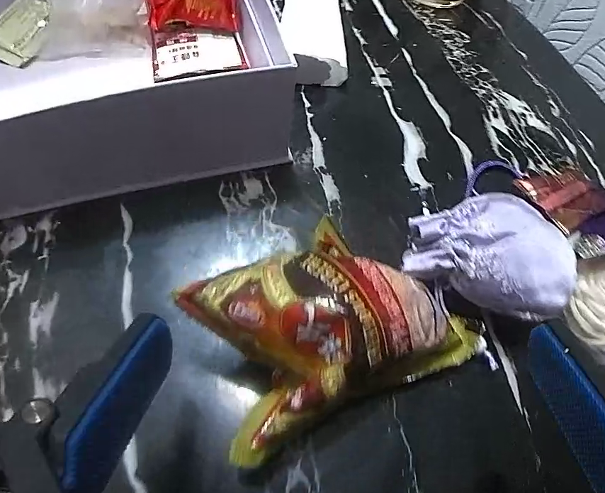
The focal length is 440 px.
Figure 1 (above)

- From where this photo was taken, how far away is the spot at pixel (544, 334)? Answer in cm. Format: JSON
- {"result_cm": 9.4}
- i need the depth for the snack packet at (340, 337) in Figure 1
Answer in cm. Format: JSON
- {"result_cm": 12.2}
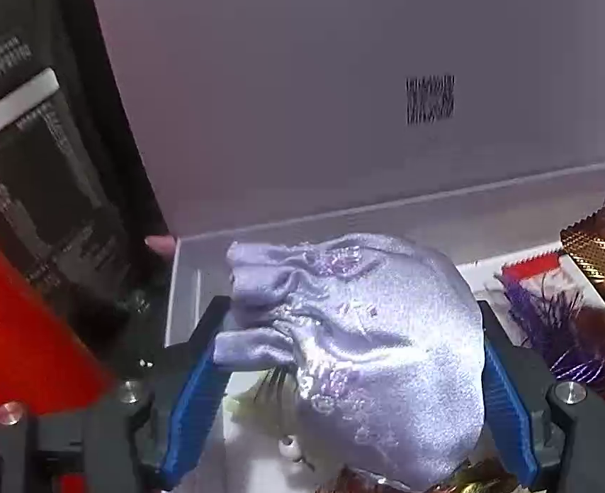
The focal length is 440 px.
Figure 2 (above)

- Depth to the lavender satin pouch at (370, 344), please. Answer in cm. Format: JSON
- {"result_cm": 8.3}
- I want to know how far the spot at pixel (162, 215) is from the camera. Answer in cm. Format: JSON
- {"result_cm": 17.4}
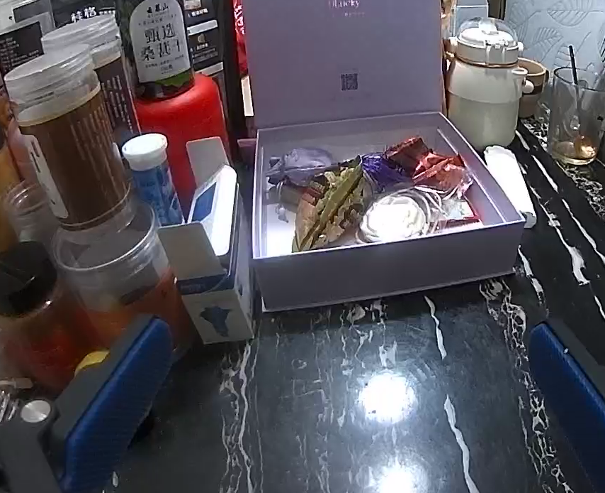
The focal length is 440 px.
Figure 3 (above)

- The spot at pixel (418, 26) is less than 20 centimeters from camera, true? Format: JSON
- {"result": false}
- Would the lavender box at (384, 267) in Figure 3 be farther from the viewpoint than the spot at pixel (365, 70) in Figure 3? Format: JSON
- {"result": false}
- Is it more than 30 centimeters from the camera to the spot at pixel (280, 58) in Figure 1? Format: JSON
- {"result": false}
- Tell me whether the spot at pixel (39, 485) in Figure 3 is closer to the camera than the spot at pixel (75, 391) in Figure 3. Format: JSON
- {"result": true}
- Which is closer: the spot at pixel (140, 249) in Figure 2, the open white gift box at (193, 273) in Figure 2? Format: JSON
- {"result": "open white gift box at (193, 273) in Figure 2"}
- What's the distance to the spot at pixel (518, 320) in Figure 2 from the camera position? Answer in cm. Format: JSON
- {"result_cm": 18.2}
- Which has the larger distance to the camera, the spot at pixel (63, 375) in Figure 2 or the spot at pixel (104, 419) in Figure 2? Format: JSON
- {"result": "spot at pixel (63, 375) in Figure 2"}
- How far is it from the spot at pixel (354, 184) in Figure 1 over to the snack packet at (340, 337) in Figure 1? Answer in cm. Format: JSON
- {"result_cm": 10.9}
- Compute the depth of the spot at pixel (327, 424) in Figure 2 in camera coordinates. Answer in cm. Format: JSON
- {"result_cm": 8.2}
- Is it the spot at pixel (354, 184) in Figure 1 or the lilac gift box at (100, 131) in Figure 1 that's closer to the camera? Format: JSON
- {"result": "lilac gift box at (100, 131) in Figure 1"}
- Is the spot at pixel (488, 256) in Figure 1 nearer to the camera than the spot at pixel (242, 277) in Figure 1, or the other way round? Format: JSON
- {"result": "spot at pixel (242, 277) in Figure 1"}
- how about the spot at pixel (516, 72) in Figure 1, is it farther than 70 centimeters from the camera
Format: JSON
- {"result": false}
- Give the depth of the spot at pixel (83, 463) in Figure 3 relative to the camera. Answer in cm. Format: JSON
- {"result_cm": 7.1}
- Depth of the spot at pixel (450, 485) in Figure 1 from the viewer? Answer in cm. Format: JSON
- {"result_cm": 14.1}
